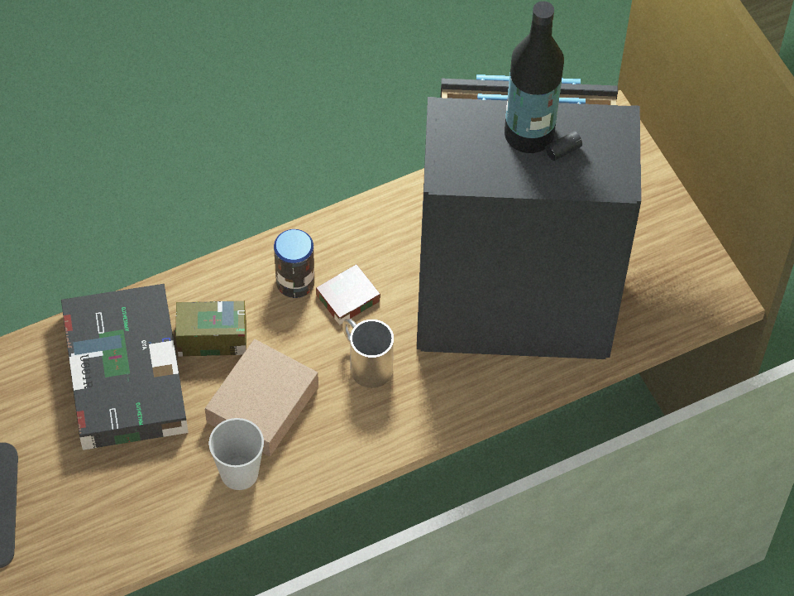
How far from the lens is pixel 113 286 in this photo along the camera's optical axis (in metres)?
4.607

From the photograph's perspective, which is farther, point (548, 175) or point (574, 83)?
point (574, 83)

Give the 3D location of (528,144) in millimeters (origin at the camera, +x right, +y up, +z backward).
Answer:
(198, 230, -3352)

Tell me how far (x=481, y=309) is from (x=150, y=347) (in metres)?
0.550

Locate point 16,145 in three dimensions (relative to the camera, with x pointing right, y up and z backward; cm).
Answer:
(-81.2, 32.6, -478.1)

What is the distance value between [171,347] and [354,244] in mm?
383

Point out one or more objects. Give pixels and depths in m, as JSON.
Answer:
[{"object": "box", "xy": [347, 294], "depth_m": 3.770}, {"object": "can", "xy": [294, 263], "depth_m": 3.693}]

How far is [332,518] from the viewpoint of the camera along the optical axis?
4.350 meters

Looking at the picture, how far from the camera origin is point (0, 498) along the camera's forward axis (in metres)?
3.585

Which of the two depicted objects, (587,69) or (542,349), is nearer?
(542,349)

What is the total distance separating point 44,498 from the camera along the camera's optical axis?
11.803 ft

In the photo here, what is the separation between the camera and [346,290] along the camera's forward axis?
148.55 inches

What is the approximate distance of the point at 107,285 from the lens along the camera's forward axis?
4607 millimetres

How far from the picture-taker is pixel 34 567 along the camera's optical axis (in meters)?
3.537

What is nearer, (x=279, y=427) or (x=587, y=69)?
(x=279, y=427)

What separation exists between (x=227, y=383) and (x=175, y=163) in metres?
1.206

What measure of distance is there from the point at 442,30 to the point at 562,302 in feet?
4.922

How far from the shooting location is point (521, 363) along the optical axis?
147.10 inches
